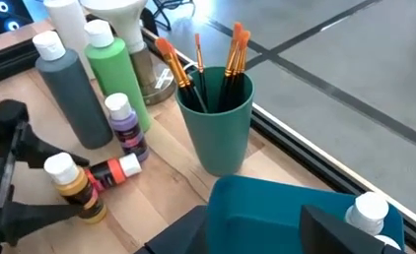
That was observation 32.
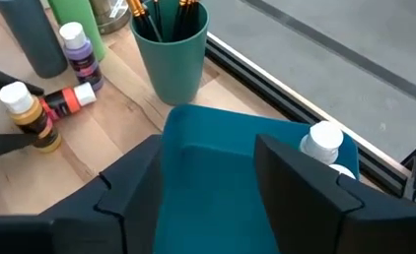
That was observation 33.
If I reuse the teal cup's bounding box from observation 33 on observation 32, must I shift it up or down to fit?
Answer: down
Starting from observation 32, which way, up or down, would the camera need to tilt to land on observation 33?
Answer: down
